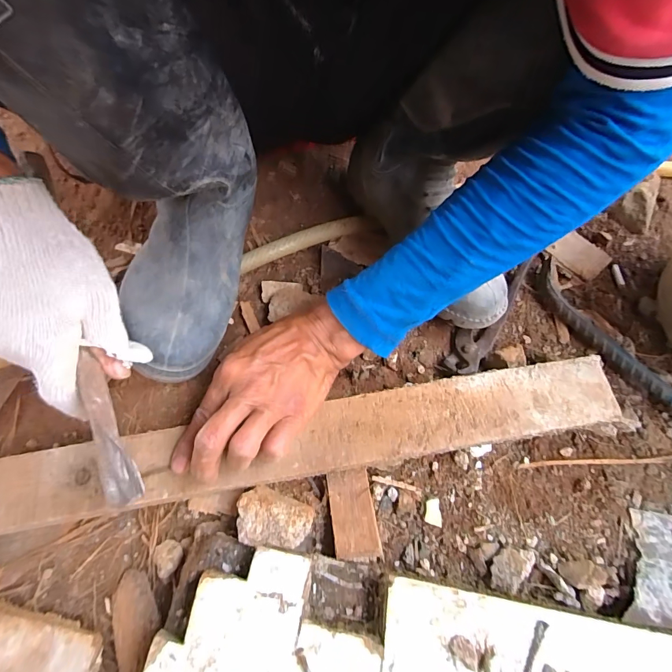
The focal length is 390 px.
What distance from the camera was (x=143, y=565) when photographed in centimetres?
30.9

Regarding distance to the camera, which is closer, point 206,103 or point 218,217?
point 206,103

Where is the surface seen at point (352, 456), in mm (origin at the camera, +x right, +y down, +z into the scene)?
(12, 95, 311)

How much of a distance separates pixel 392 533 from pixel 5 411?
0.372 m

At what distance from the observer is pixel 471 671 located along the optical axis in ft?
0.848

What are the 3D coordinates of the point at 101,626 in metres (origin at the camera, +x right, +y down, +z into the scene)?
(-0.178, 0.219, 0.292)

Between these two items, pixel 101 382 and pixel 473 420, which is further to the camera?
pixel 473 420

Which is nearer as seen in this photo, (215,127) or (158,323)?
(215,127)

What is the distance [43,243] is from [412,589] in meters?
0.346

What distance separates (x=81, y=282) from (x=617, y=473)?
46.7cm

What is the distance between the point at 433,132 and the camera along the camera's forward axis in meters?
0.328

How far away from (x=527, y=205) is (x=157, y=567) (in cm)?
37.5

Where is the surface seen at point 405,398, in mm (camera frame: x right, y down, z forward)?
(58, 53, 334)

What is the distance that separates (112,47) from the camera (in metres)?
0.173

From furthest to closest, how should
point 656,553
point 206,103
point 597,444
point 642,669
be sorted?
point 597,444 → point 656,553 → point 642,669 → point 206,103

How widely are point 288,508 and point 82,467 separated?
168 mm

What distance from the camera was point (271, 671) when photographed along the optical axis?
250 mm

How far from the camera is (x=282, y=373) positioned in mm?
294

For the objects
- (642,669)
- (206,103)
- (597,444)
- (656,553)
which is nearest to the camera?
(206,103)

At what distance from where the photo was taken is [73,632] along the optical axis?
0.279m

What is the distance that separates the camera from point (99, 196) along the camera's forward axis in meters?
0.451

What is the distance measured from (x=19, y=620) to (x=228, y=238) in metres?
0.334

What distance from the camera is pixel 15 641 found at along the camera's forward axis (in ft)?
0.893
